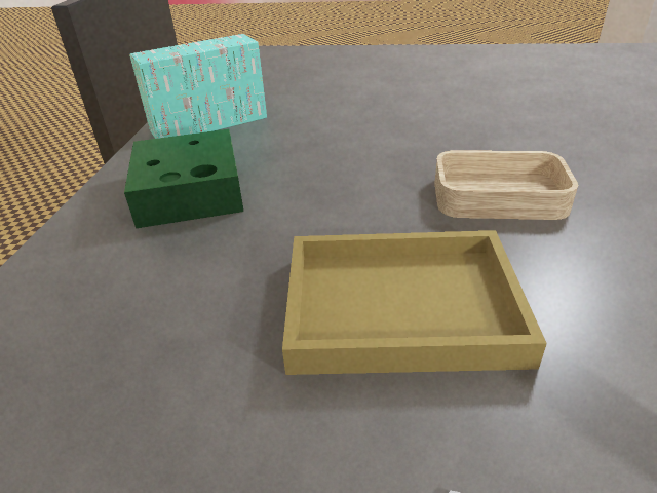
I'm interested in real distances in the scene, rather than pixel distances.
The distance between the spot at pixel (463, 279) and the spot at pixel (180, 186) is 30 centimeters.
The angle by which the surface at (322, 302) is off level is 0°.
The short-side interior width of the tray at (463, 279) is 12 centimeters.
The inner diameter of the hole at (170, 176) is 2 centimeters.
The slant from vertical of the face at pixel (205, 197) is 0°.
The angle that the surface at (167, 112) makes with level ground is 90°.
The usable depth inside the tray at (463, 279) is 2 centimeters.
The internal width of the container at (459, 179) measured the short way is 8 centimeters.
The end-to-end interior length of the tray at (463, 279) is 17 centimeters.
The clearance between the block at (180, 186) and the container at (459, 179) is 21 centimeters.
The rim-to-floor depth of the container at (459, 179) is 3 centimeters.
